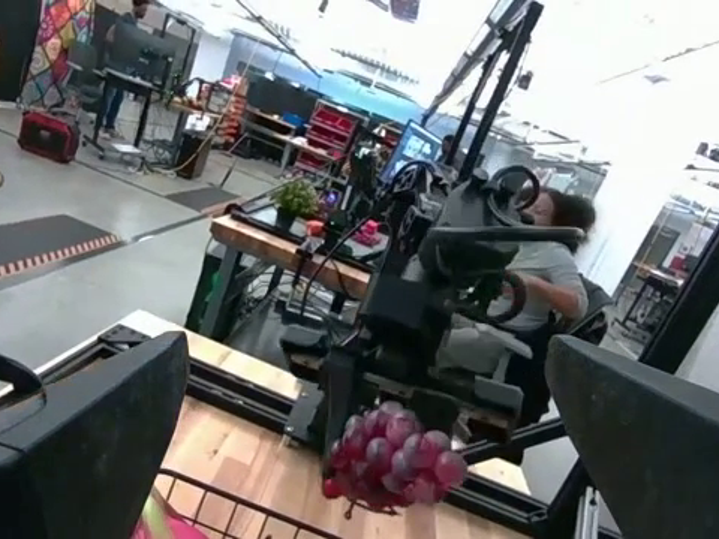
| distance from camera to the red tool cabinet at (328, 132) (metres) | 5.08 |
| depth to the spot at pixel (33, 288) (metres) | 2.36 |
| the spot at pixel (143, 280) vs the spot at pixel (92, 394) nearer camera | spot at pixel (92, 394) |
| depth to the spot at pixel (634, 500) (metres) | 0.08 |
